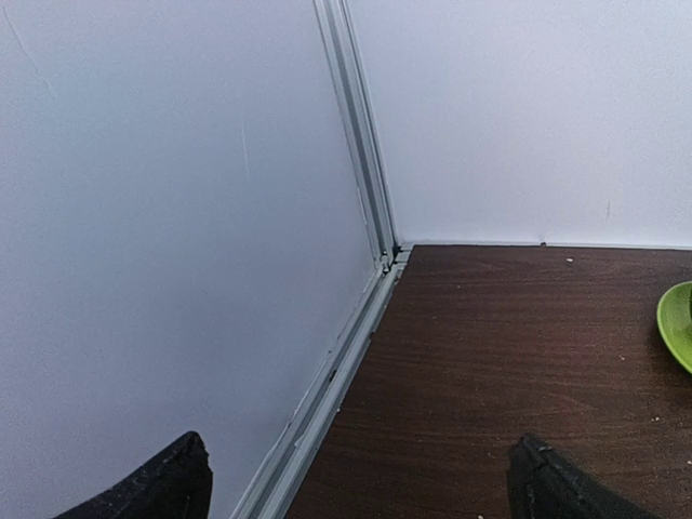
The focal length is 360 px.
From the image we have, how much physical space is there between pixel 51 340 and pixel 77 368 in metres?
0.02

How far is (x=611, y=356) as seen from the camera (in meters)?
0.25

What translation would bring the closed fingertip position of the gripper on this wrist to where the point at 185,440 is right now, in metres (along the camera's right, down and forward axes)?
(-0.047, -0.007, -0.009)

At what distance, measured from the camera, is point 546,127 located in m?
0.37

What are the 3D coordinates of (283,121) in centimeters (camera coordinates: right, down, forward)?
(-6.5, -13.7, 31.2)

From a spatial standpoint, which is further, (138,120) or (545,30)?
(545,30)

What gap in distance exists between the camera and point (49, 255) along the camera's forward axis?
0.428ft

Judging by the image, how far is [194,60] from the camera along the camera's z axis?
20.6cm

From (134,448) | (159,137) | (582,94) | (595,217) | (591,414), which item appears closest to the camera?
(134,448)

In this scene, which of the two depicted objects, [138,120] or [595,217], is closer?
[138,120]

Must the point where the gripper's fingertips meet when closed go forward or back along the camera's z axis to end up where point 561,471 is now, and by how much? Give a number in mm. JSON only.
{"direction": "back", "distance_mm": 26}

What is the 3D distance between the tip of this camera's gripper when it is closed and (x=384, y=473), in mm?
160

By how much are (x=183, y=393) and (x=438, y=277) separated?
30.2 cm

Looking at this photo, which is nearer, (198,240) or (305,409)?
(198,240)

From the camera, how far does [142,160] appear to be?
7.07 inches

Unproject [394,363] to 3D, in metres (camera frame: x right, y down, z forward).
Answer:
(0.035, 0.083, 0.316)

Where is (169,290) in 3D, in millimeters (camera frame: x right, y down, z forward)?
(-113, 12, 202)

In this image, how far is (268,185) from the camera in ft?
0.97

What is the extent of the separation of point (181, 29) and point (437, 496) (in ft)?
1.16

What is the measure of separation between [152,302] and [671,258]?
53.1 centimetres

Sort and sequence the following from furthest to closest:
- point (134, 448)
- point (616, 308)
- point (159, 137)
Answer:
point (616, 308), point (159, 137), point (134, 448)

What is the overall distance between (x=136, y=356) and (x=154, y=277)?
47 millimetres

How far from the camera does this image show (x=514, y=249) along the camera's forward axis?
42.9cm

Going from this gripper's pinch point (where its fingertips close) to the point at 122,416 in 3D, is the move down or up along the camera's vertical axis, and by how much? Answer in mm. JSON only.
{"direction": "down", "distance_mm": 28}

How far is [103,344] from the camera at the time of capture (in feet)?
0.52

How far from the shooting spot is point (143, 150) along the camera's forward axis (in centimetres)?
17.9

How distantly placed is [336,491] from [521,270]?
305 millimetres
